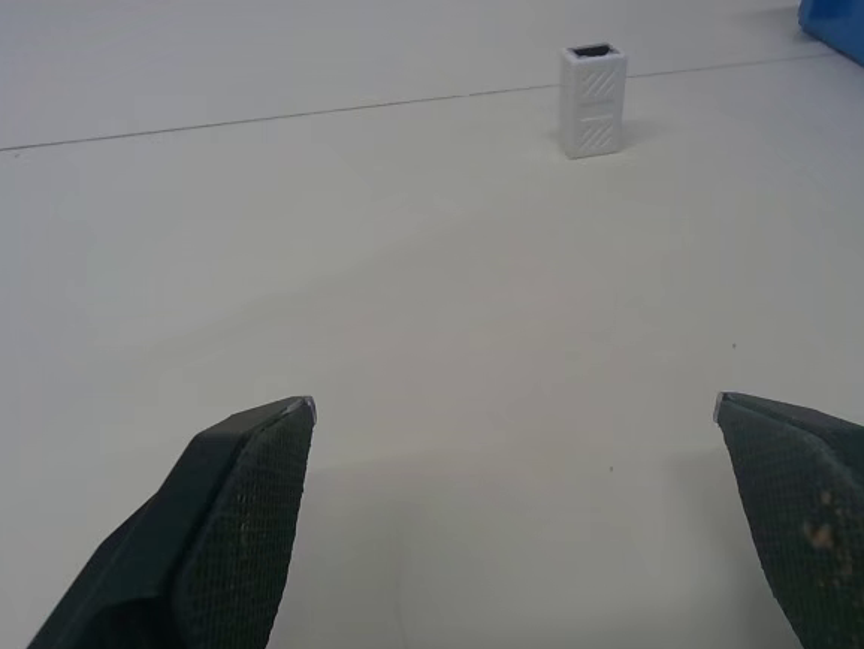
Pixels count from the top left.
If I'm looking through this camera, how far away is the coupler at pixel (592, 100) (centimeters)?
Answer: 21.0
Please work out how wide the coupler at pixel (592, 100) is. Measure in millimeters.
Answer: 24
